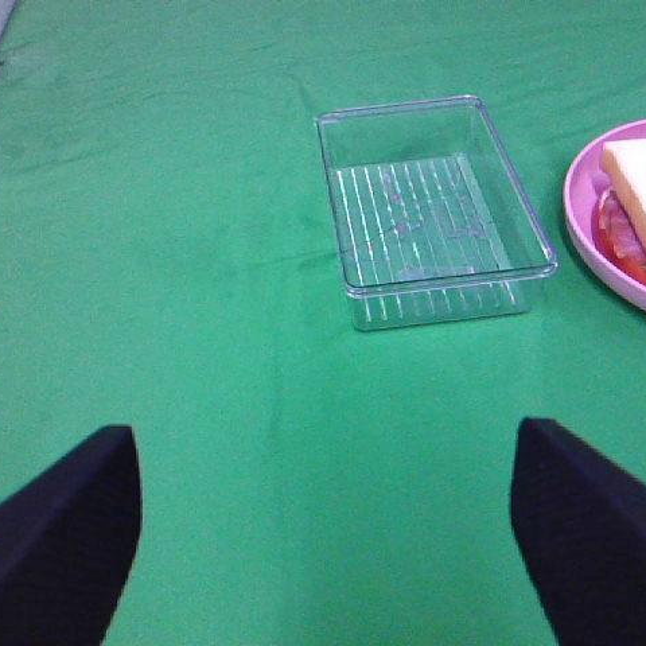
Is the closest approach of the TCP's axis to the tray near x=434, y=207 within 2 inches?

no

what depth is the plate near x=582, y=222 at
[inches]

roughly 19.3 inches

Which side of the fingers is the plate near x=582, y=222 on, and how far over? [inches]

7.7 inches right

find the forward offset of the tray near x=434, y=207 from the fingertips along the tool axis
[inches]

roughly 16.1 inches

